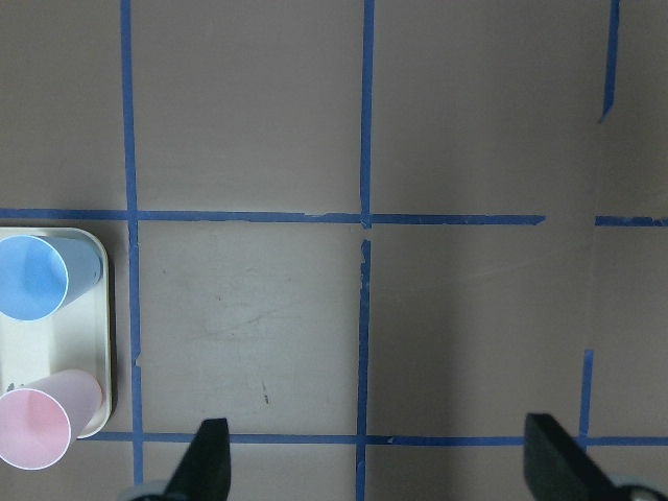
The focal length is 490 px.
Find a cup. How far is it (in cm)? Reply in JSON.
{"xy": [47, 271], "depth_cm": 47.7}
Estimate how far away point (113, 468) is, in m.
0.53
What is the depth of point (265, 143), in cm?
48.3
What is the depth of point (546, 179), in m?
0.49
